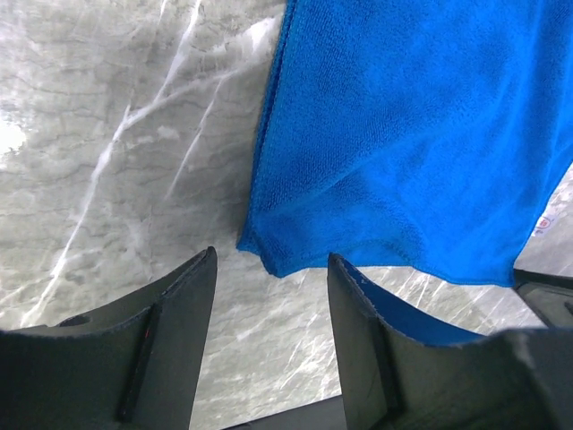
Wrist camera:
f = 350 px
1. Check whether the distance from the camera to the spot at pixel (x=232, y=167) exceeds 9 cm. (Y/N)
Y.
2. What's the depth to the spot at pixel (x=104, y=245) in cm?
15.8
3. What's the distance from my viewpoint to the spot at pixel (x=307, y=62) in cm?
15.8
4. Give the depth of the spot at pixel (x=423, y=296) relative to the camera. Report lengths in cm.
30.6
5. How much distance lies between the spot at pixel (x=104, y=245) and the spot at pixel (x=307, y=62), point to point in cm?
12.4
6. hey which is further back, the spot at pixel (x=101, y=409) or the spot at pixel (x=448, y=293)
spot at pixel (x=448, y=293)
